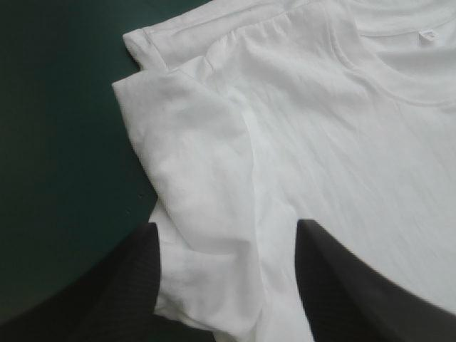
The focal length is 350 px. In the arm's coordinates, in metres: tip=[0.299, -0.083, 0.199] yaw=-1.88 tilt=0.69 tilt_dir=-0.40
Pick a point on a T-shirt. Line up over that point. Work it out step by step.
T-shirt: pixel (214, 164)
Going straight down, the gripper lands at: (216, 259)
Offset right in the image ≈ -0.001 m
Offset up in the image ≈ 0.059 m
Image right, in the arm's axes = (cos(yaw), sin(yaw)) = (cos(-1.88), sin(-1.88)) = (-0.304, -0.953)
Image up, in the arm's axes = (-sin(yaw), cos(yaw)) = (0.953, -0.304)
Move = offset right * image right + offset up * image up = -0.001 * (-0.304, -0.953) + 0.059 * (0.953, -0.304) = (0.057, -0.017) m
Target = tip + move = (0.299, -0.083) + (0.057, -0.017) = (0.356, -0.100) m
Length of the move = sqrt(0.057^2 + (-0.017)^2) = 0.059 m
Lined up to begin with (within 0.02 m)? 0.059 >= 0.02, so no
